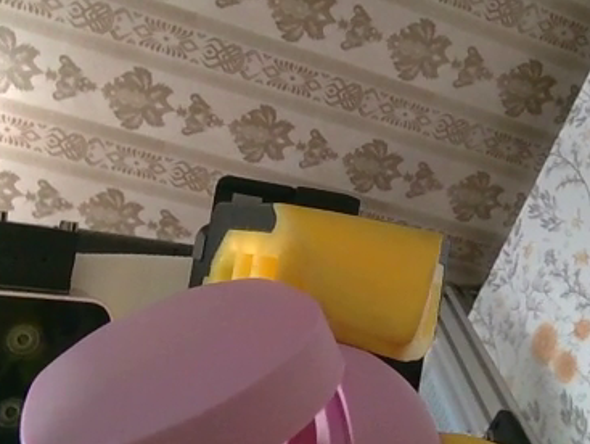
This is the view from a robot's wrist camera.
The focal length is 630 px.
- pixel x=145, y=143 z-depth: 0.70 metres
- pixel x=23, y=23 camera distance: 0.64 metres
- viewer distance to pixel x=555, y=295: 0.59 metres
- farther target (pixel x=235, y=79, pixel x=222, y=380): pixel x=235, y=79
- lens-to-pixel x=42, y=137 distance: 0.69 metres
